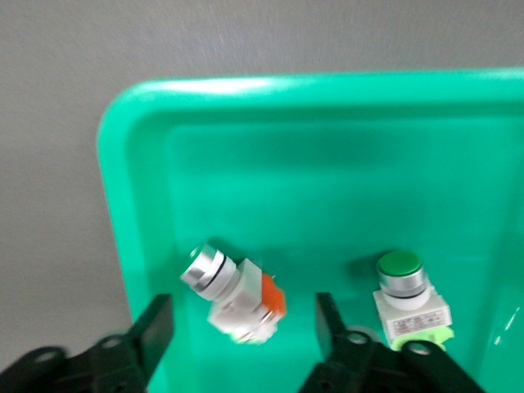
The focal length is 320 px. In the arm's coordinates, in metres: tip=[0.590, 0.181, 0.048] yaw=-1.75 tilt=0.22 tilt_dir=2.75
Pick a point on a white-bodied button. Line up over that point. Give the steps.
White-bodied button: at (233, 295)
Spot straight below the gripper: (247, 302)
Offset right in the picture ≈ -0.009 m
Offset up in the picture ≈ 0.003 m
Picture right, in the arm's axes = (cos(yaw), sin(yaw)) = (cos(-1.75), sin(-1.75)) = (-0.178, -0.984)
Picture up, in the arm's axes = (-sin(yaw), cos(yaw)) = (0.984, -0.178)
Move = offset right * picture right + offset up * picture up = -0.009 * (-0.178, -0.984) + 0.003 * (0.984, -0.178) = (0.005, 0.008) m
Target = tip + move = (0.590, 0.181) + (0.005, 0.008) = (0.595, 0.189) m
Distance to move = sqrt(0.005^2 + 0.008^2) = 0.009 m
Lined up already (within 0.02 m)? 0.009 < 0.02, so yes
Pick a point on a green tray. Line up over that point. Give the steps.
Green tray: at (327, 155)
Spot straight below the gripper: (247, 302)
Offset right in the picture ≈ 0.047 m
Offset up in the picture ≈ 0.077 m
Picture right, in the arm's axes = (cos(yaw), sin(yaw)) = (cos(-1.75), sin(-1.75)) = (-0.178, -0.984)
Picture up, in the arm's axes = (-sin(yaw), cos(yaw)) = (0.984, -0.178)
Move = offset right * picture right + offset up * picture up = 0.047 * (-0.178, -0.984) + 0.077 * (0.984, -0.178) = (0.067, -0.060) m
Target = tip + move = (0.590, 0.181) + (0.067, -0.060) = (0.657, 0.121) m
Distance to move = sqrt(0.067^2 + (-0.060)^2) = 0.090 m
Lined up already (within 0.02 m)? 0.090 >= 0.02, so no
